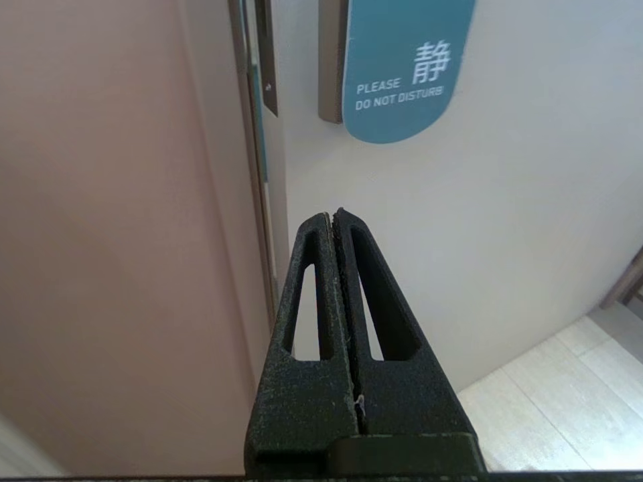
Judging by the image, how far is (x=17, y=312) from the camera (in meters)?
0.413

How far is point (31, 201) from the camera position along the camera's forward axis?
347 millimetres

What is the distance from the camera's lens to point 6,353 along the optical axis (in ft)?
1.432

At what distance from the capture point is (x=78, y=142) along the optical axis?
0.329m

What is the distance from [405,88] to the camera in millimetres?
292

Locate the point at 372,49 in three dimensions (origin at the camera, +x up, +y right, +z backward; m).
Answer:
(0.115, 0.030, -0.264)

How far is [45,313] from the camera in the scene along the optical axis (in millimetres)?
430

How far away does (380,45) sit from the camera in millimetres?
264

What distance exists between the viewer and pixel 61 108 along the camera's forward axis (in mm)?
309

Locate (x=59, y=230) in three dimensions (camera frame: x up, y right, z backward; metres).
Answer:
(0.009, -0.234, -0.374)

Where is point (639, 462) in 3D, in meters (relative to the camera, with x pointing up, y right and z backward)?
(-0.474, 0.678, -0.963)

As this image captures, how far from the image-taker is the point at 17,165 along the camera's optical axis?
0.322m

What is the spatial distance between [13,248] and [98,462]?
44.6cm
